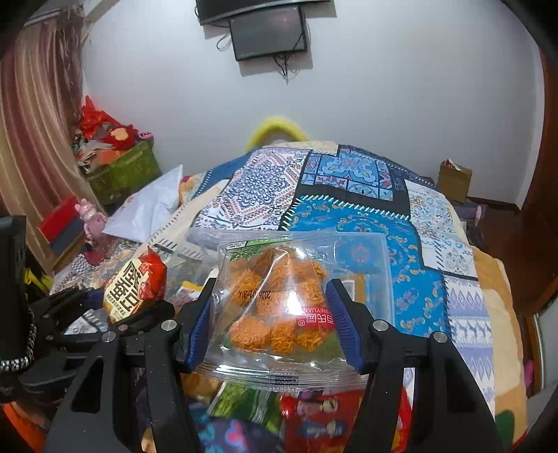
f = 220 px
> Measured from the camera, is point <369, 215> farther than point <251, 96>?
no
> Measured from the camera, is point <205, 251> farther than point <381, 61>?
no
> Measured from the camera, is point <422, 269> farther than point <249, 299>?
yes
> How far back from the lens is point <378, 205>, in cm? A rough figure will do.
37
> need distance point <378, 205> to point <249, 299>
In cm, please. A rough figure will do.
33
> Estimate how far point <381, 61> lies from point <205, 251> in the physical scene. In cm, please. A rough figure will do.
126
